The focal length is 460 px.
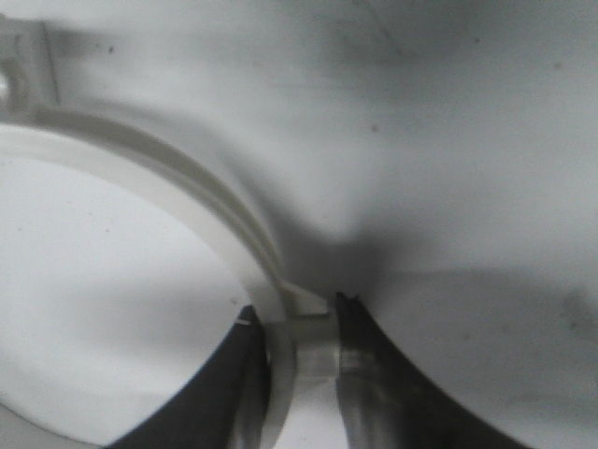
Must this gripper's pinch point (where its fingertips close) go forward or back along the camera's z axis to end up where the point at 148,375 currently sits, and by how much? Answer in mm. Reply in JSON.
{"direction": "forward", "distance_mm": 25}

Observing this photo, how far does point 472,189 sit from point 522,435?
3.00 inches

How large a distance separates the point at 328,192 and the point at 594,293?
0.073 metres

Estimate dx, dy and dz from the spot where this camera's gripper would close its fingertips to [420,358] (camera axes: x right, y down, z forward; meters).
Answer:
(0.032, 0.009, 0.014)

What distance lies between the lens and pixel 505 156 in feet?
0.366

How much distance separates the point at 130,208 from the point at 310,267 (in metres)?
0.051

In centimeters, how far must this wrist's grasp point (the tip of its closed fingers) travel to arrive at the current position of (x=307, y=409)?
3.5

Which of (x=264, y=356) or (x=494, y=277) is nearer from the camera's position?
(x=264, y=356)

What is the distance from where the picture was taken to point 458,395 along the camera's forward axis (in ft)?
0.435

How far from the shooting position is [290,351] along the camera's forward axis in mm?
106

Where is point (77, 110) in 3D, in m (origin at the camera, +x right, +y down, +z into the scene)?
(-0.055, -0.026, 0.117)

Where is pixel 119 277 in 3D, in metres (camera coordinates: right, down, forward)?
(-0.051, 0.018, 0.133)

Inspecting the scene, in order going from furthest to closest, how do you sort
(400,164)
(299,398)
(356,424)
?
(299,398) → (400,164) → (356,424)

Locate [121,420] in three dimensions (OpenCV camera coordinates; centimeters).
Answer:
(-5.6, 6.6, 14.8)

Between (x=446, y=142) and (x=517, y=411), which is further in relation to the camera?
(x=517, y=411)

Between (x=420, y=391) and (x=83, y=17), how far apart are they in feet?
0.357

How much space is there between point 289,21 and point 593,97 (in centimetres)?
7.2

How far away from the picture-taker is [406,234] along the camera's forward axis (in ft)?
0.393

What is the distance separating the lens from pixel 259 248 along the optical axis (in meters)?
0.107

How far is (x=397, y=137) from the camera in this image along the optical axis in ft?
0.370

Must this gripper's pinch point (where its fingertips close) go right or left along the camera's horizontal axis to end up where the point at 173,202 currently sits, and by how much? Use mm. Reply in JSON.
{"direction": "left", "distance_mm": 28}

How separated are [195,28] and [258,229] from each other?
51mm

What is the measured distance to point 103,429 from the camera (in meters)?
0.150

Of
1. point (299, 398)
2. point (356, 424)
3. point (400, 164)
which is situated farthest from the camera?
point (299, 398)

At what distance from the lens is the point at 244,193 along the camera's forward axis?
12.0 cm

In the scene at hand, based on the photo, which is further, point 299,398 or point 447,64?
point 299,398

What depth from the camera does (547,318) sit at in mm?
123
